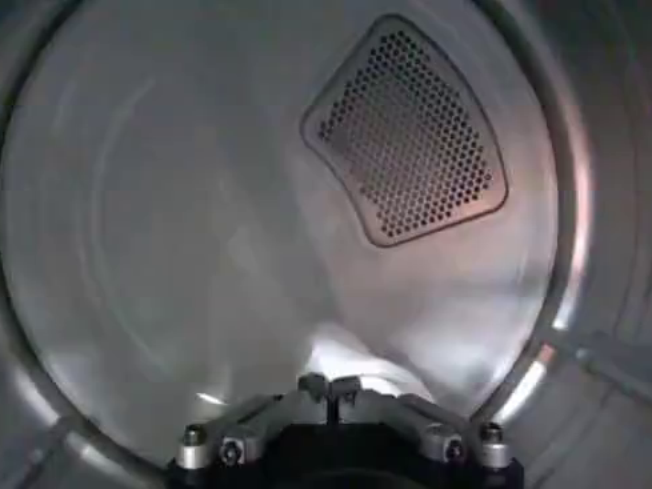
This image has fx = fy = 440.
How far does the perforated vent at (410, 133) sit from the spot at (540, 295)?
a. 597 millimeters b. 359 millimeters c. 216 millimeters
c. 216 millimeters

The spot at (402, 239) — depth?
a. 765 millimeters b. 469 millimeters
b. 469 millimeters

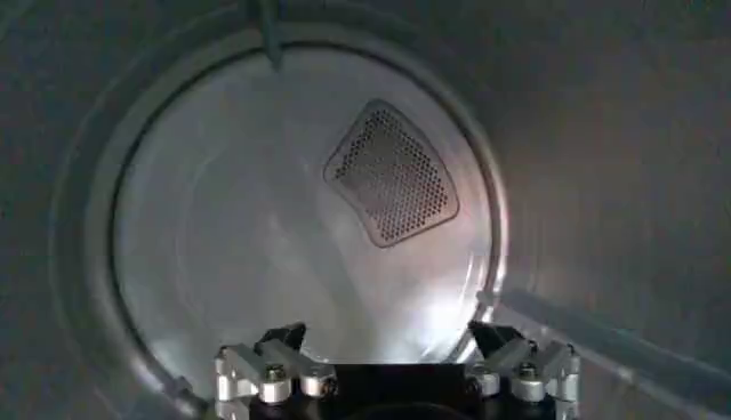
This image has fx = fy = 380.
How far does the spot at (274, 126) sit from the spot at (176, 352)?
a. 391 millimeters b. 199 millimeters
a. 391 millimeters

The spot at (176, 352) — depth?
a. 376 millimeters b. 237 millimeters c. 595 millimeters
c. 595 millimeters

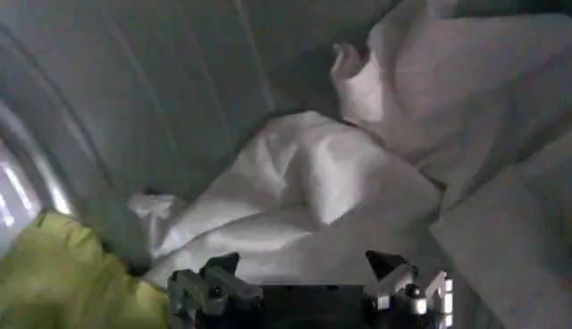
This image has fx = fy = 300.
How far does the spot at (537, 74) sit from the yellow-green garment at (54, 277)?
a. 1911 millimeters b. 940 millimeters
b. 940 millimeters

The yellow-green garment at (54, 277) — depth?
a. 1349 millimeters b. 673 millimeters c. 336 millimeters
b. 673 millimeters

